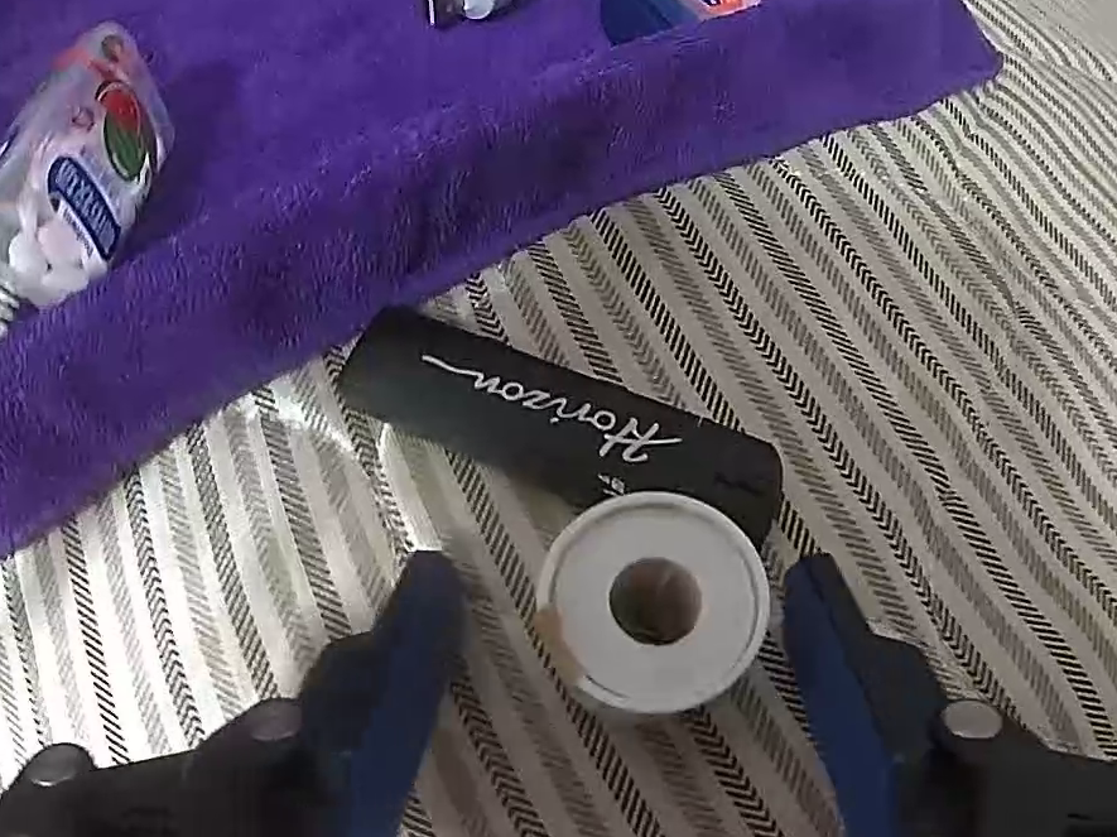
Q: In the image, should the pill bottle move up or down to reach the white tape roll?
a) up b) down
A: b) down
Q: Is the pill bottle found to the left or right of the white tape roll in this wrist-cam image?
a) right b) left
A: b) left
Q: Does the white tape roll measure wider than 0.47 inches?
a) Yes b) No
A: a) Yes
